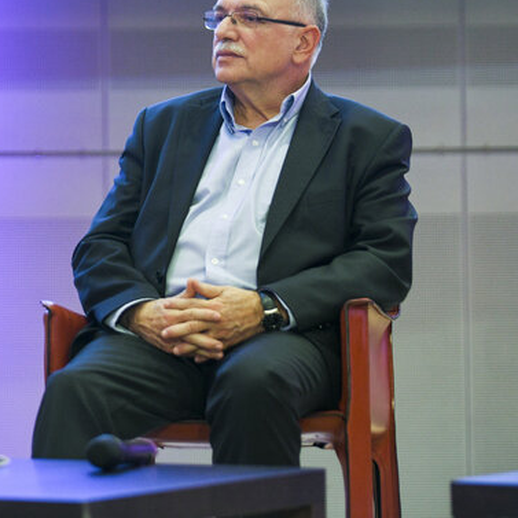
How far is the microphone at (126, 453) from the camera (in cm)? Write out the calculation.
Edges: (86, 450), (155, 459)
Actual span across the line of sight ~ 10.4 cm
Apparent span = sqrt((155 - 86)**2 + (459 - 450)**2) = 70 px
Focal length ~ 3220 px
Depth = focal length * actual span / apparent span = 3220 * 10.4 / 70 = 478.4 cm
